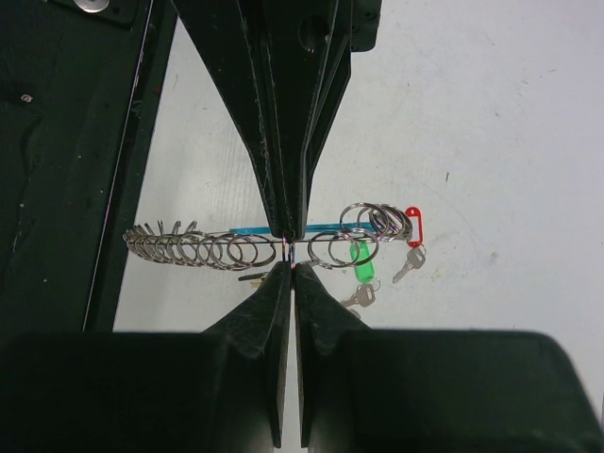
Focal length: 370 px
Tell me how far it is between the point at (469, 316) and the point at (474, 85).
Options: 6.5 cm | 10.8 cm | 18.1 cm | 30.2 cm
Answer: 30.2 cm
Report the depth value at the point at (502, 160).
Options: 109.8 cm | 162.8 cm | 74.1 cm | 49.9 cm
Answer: 49.9 cm
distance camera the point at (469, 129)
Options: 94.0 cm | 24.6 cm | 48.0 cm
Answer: 48.0 cm
